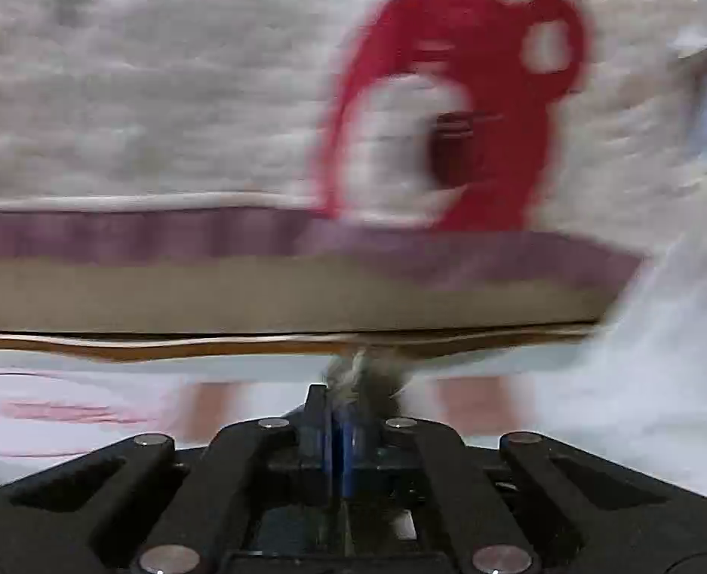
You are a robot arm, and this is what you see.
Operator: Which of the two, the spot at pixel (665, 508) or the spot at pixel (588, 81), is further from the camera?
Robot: The spot at pixel (588, 81)
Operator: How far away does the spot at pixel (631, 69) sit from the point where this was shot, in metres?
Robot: 0.355 meters
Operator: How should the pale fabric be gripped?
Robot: Gently pinch its edge.
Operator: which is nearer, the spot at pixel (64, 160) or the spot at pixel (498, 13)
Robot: The spot at pixel (498, 13)
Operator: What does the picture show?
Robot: A blurry view past a black gripper of pale fabric with a red design and a purple edge, above a white surface with reddish-brown and pink markings.
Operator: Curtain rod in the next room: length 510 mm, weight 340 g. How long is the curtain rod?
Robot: The curtain rod is 510 mm long.
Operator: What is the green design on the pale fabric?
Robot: The design is red, not green, and looks like a bold shape with a rounded white area in it.
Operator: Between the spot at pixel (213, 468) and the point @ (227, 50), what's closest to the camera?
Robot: The spot at pixel (213, 468)
